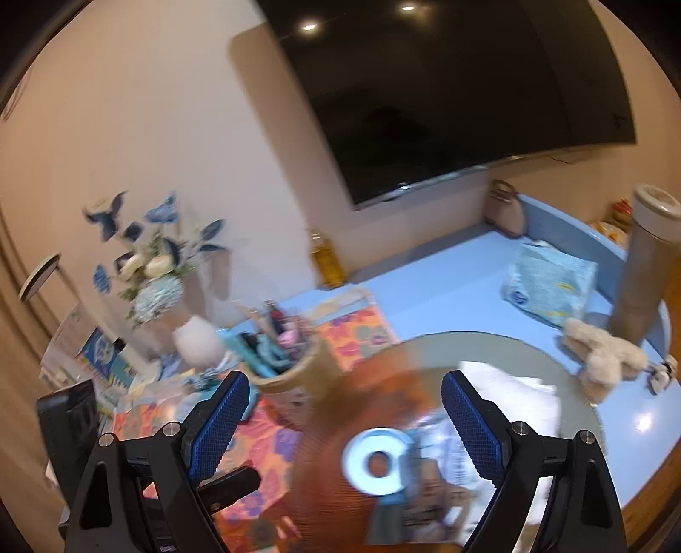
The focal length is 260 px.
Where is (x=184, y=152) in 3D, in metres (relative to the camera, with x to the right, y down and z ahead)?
(-0.296, -0.282, 0.370)

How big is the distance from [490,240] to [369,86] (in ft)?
1.221

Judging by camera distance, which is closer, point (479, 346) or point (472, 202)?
point (479, 346)

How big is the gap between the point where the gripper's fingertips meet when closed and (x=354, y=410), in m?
0.157

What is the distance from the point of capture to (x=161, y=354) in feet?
2.114

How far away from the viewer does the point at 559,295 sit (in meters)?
0.254

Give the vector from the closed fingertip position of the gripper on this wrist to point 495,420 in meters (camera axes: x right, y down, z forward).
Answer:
(0.050, 0.003, -0.059)

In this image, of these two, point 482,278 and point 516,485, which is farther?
point 482,278

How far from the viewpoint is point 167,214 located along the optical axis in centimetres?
36.5

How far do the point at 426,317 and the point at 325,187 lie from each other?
294 mm

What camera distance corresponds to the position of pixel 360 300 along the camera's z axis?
45.9 centimetres

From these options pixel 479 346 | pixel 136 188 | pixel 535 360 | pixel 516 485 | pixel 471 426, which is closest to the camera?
pixel 516 485

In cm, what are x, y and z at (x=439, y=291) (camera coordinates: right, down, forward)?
(16.4, -1.9, 42.1)

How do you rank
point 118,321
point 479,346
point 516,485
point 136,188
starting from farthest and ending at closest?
point 118,321
point 136,188
point 479,346
point 516,485

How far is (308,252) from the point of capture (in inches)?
21.01

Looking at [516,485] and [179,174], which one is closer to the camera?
[516,485]

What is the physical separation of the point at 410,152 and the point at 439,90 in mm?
120

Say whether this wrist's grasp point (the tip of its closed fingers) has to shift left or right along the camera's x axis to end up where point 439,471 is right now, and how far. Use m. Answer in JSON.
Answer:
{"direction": "right", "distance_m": 0.070}

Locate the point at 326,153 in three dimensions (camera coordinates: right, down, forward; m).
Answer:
(-0.028, -0.267, 0.419)

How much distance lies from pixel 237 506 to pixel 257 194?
1.670 ft

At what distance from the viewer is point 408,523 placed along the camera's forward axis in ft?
0.491

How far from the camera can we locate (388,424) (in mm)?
273

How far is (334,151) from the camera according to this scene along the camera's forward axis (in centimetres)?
33.5

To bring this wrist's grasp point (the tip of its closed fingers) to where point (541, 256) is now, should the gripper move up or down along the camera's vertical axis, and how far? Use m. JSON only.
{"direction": "up", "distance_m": 0.099}

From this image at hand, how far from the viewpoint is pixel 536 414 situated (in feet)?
0.515

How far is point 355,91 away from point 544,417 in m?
0.437

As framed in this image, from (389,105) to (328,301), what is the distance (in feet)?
1.203
